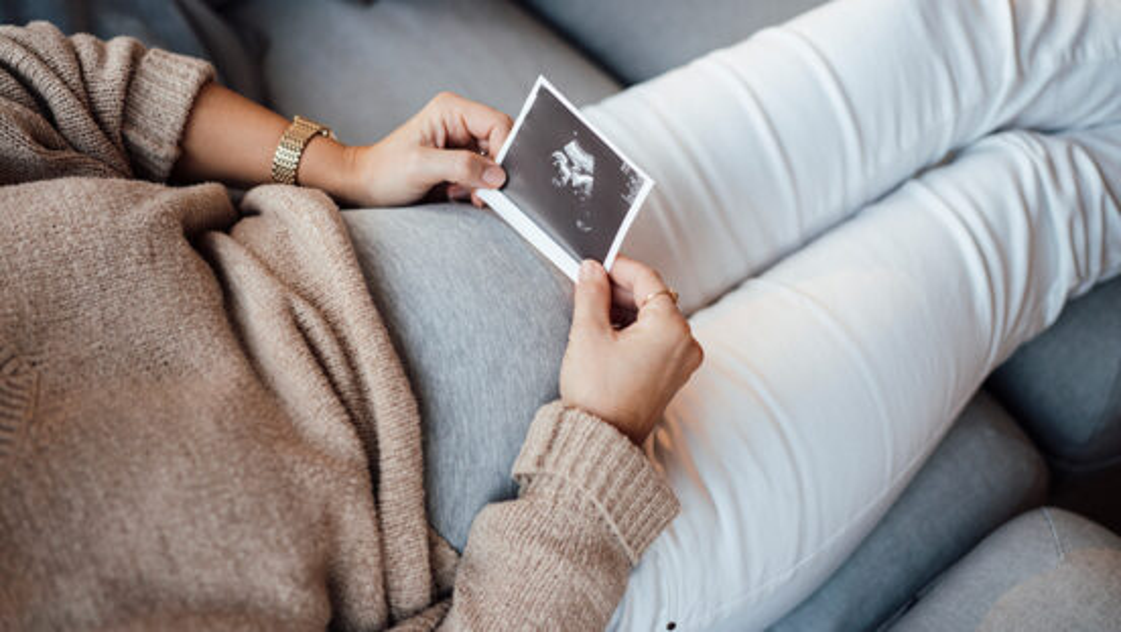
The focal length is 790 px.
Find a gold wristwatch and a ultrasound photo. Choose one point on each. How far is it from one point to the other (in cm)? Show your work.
Gold wristwatch: at (295, 149), depth ≈ 46.1 cm
Ultrasound photo: at (567, 181), depth ≈ 43.2 cm
Offset across the image ≈ 16.0 cm
Depth offset = 46.1 - 43.2 = 2.9 cm
Straight-line distance = sqrt(offset across the image^2 + depth offset^2) = sqrt(16.0^2 + 2.9^2) = 16.3 cm
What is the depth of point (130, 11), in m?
0.537
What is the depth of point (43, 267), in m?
0.315
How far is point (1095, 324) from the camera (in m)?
0.578
